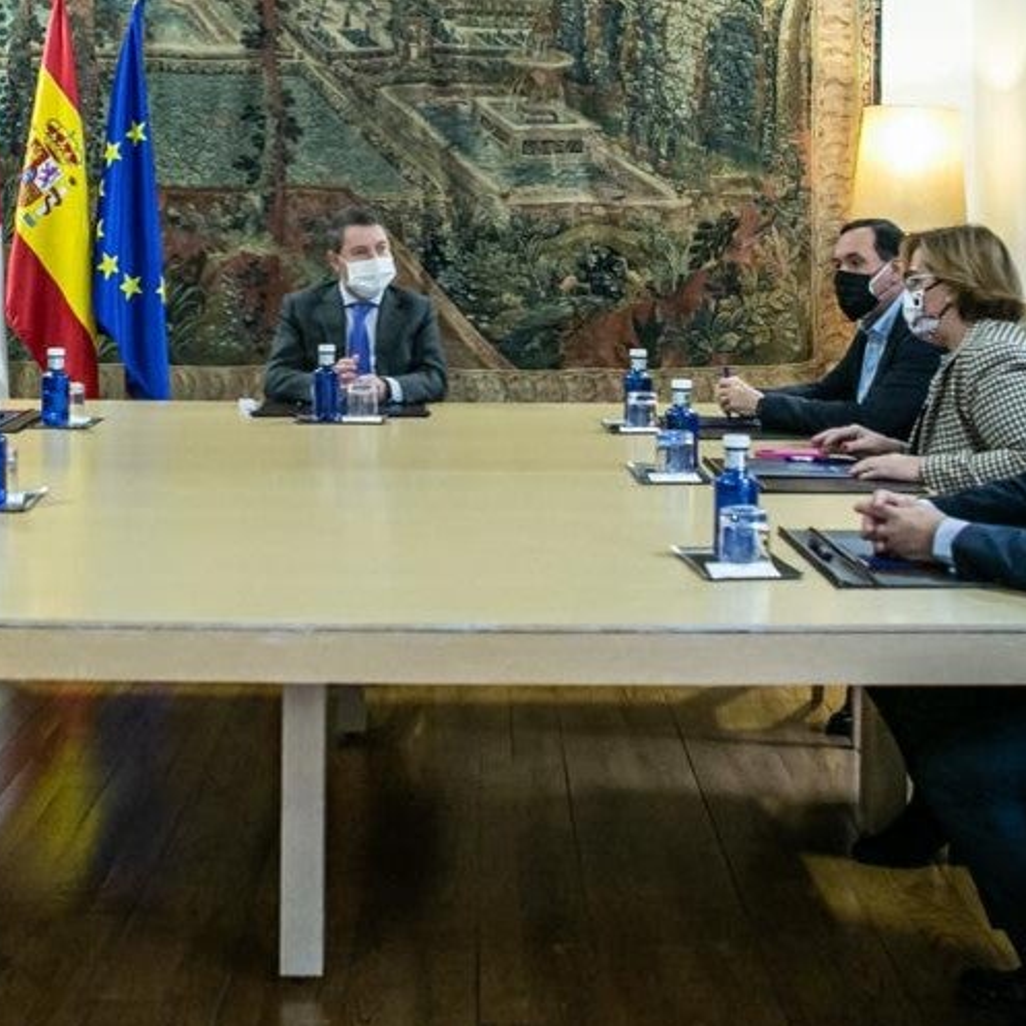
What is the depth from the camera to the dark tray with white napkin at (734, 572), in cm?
252.9
